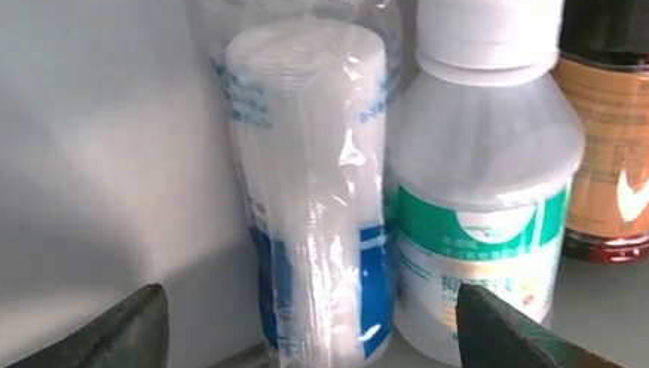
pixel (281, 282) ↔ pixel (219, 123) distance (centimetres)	4
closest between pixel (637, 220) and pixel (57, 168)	pixel (57, 168)
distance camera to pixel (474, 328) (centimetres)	13
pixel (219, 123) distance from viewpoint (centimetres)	14
